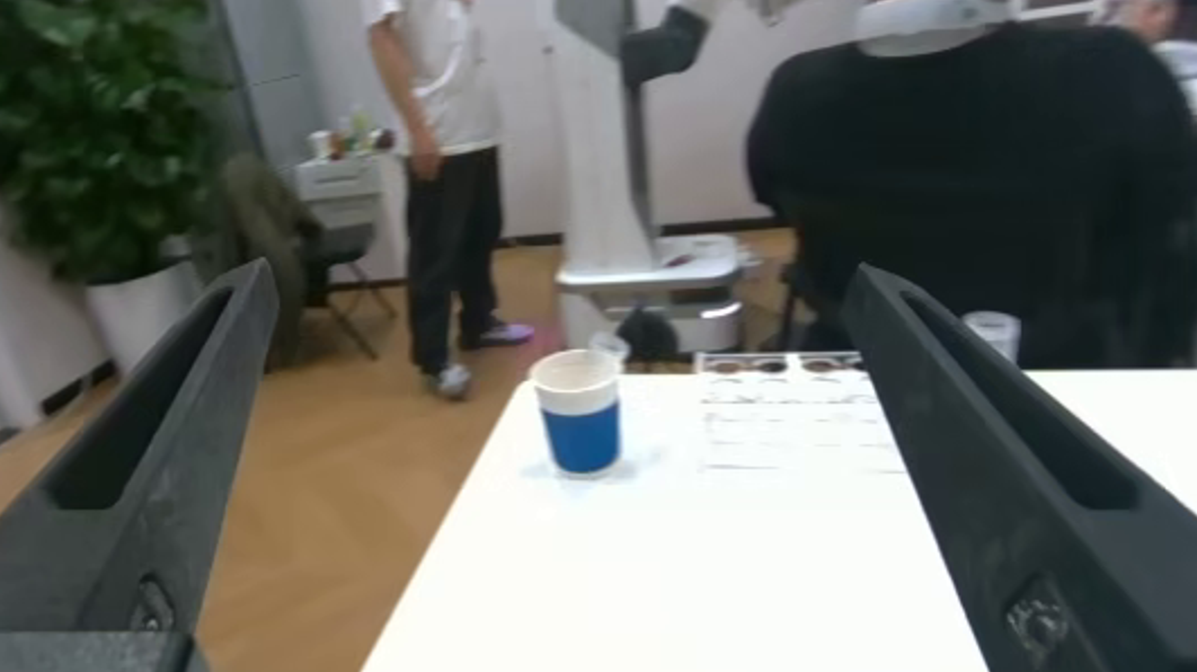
Planning a pinch grasp on the cup at (578, 375): how wide is it? Give it in millimetres.

~61 mm

Tell me the actual length of the cup at (578, 375). Give it in millimetres.

~102 mm

